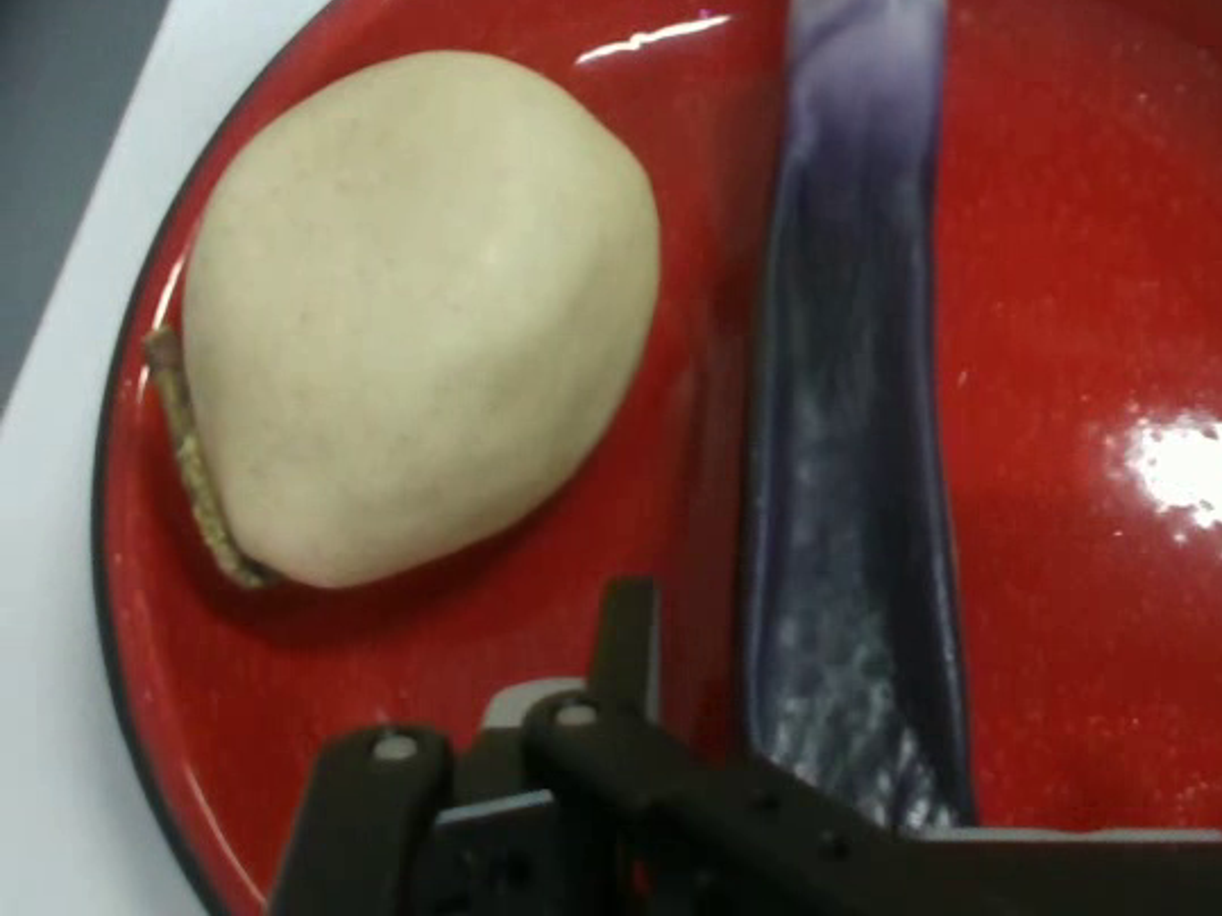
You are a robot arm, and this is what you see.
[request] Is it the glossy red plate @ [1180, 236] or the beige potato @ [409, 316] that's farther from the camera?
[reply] the glossy red plate
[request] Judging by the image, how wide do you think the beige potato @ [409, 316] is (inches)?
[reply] around 3.3 inches
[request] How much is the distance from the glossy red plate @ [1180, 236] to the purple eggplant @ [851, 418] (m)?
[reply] around 0.085 meters
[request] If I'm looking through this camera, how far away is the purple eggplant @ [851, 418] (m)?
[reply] around 0.221 meters
